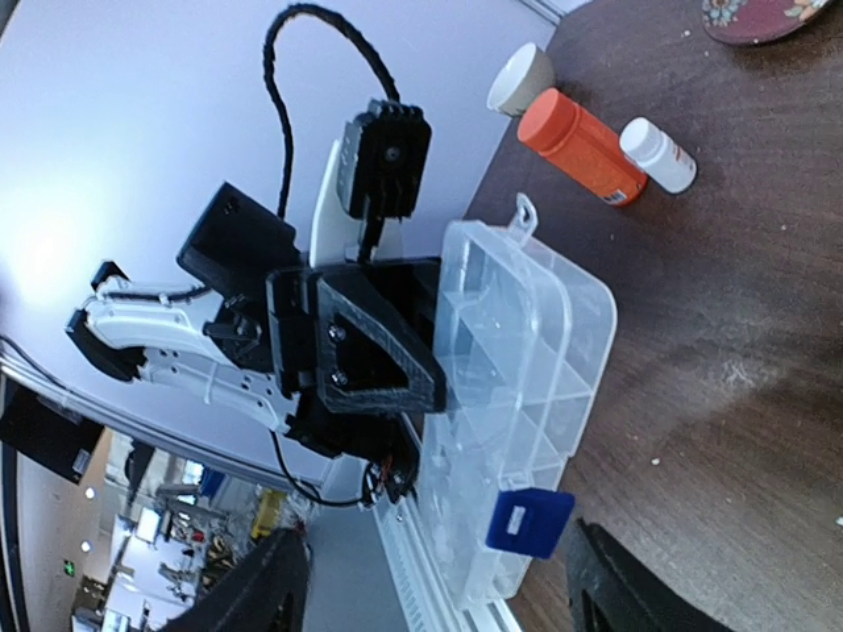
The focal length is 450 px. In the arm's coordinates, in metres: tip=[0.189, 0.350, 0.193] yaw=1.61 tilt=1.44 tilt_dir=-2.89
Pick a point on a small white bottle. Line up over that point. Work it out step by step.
Small white bottle: at (646, 144)
Spot straight below the gripper: (758, 573)
Error right in the picture ≈ 0.097 m (as if seen from straight overhead; perspective puts the point's pixel left of the landing spot)
Error up in the picture ≈ 0.245 m
Picture right, in the arm's axes = (cos(yaw), sin(yaw)) = (cos(1.61), sin(1.61)) = (-0.039, 0.999)
Picture up, in the arm's axes = (-sin(yaw), cos(yaw)) = (-0.999, -0.039)
Move = error right * picture right + error up * picture up = 0.097 * (-0.039, 0.999) + 0.245 * (-0.999, -0.039) = (-0.249, 0.087) m
New position = tip + move = (0.189, 0.350) + (-0.249, 0.087) = (-0.060, 0.437) m
Length of the move = sqrt((-0.249)^2 + 0.087^2) = 0.264 m
Lined up to begin with (within 0.02 m)? 0.264 >= 0.02, so no
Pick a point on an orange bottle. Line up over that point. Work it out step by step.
Orange bottle: at (557, 128)
Spot straight below the gripper: (758, 573)
Error right in the picture ≈ 0.066 m (as if seen from straight overhead; perspective puts the point's pixel left of the landing spot)
Error up in the picture ≈ 0.283 m
Picture right, in the arm's axes = (cos(yaw), sin(yaw)) = (cos(1.61), sin(1.61)) = (-0.039, 0.999)
Picture up, in the arm's axes = (-sin(yaw), cos(yaw)) = (-0.999, -0.039)
Move = error right * picture right + error up * picture up = 0.066 * (-0.039, 0.999) + 0.283 * (-0.999, -0.039) = (-0.285, 0.055) m
New position = tip + move = (0.189, 0.350) + (-0.285, 0.055) = (-0.096, 0.405) m
Length of the move = sqrt((-0.285)^2 + 0.055^2) = 0.290 m
Lined up to begin with (within 0.02 m)? 0.290 >= 0.02, so no
